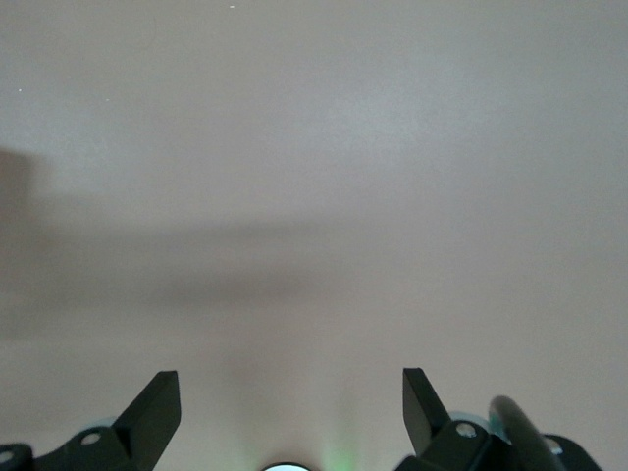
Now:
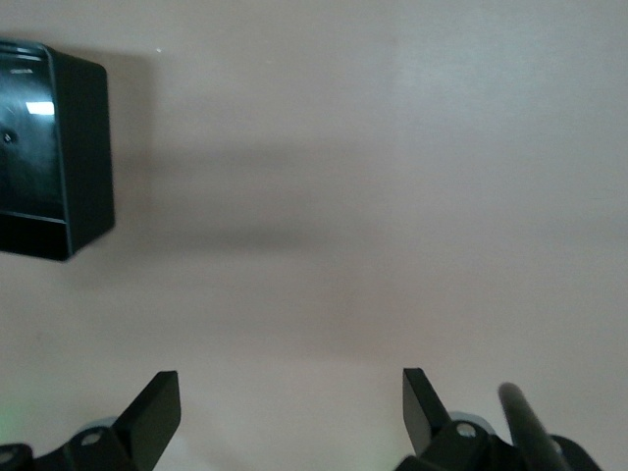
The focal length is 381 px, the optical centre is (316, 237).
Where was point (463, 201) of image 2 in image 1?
[263, 201]
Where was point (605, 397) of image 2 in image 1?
[399, 359]
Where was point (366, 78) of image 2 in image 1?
[180, 109]
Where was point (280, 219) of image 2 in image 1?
[124, 221]
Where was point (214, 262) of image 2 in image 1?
[72, 260]
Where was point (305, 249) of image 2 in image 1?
[147, 245]
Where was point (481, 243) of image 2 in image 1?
[282, 234]
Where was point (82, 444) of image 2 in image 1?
on the gripper
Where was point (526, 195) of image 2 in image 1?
[309, 194]
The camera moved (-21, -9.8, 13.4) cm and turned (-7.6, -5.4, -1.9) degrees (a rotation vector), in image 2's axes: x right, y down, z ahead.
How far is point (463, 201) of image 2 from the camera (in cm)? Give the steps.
Same point in image 1: (263, 201)
Lens distortion: small
Without the rotation = (263, 201) rotated by (7.6, 5.4, 1.9) degrees = (301, 148)
Disparity in x = 301 - 463 = -162 px
Pixels from centre = 301 - 316 = -15 px
Depth = (focal length · move right - pixels from centre · move ahead) / disparity = (381 · (-21) - (-15) · 13.4) / (-162) = (-8001 - (-201)) / (-162) = -7800 / (-162) = 48.1 cm
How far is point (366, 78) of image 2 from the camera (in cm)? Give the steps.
Same point in image 1: (180, 109)
Lens distortion: small
Without the rotation = (180, 109) rotated by (7.6, 5.4, 1.9) degrees = (218, 50)
Disparity in x = 218 - 366 = -148 px
Pixels from centre = 218 - 316 = -98 px
Depth = (focal length · move right - pixels from centre · move ahead) / disparity = (381 · (-21) - (-98) · 13.4) / (-148) = (-8001 - (-1313.2)) / (-148) = -6687.8 / (-148) = 45.2 cm
